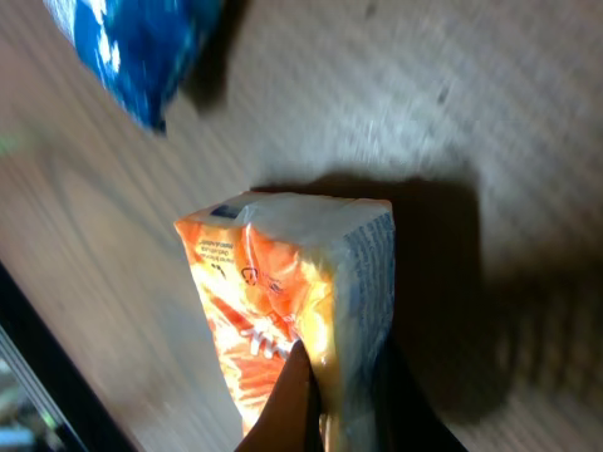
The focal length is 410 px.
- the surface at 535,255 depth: 3in
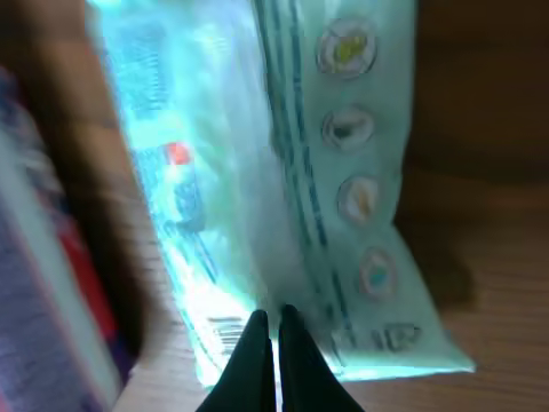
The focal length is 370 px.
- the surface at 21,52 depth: 4in
